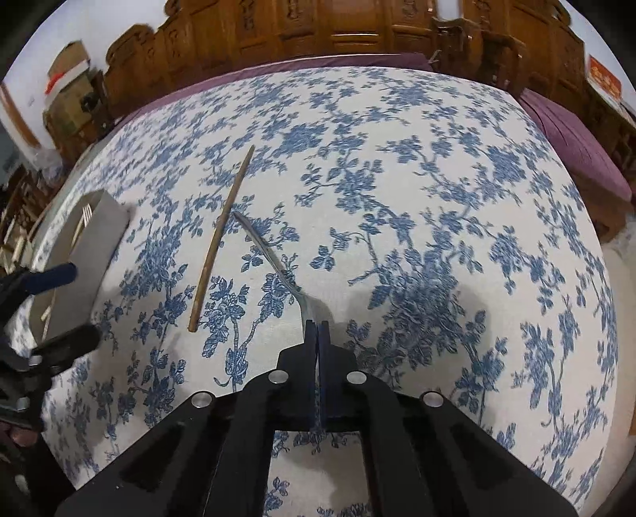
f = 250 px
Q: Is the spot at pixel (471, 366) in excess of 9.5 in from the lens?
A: no
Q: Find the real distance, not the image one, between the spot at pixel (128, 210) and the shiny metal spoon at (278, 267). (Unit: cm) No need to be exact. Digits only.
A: 25
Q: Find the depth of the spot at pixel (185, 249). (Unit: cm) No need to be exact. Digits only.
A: 20
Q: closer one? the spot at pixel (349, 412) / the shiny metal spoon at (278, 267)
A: spot at pixel (349, 412)
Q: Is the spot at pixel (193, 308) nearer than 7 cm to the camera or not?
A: no
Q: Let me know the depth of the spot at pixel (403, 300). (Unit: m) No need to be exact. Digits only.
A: 0.15
